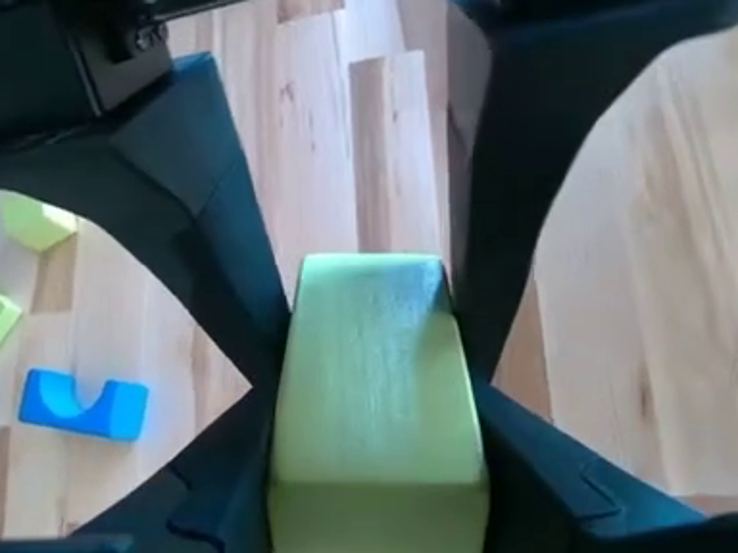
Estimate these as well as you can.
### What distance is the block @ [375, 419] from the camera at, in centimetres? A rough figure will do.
~9 centimeters

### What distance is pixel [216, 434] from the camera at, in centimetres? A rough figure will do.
~8 centimeters

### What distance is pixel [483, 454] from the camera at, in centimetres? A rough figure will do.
~8 centimeters

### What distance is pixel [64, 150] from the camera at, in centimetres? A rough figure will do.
~8 centimeters

